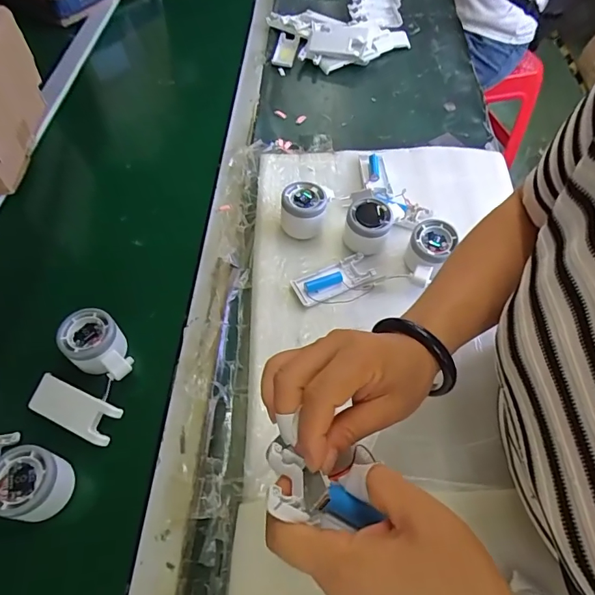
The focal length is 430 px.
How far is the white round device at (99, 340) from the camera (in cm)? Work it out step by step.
Edges: (69, 314), (122, 378)
Actual span: about 9.0 cm
Span in the image = sqrt((122 - 69)^2 + (378 - 314)^2) = 83 px
Distance from the camera = focal length * actual span / span in the image = 430 * 9.0 / 83 = 46.6 cm
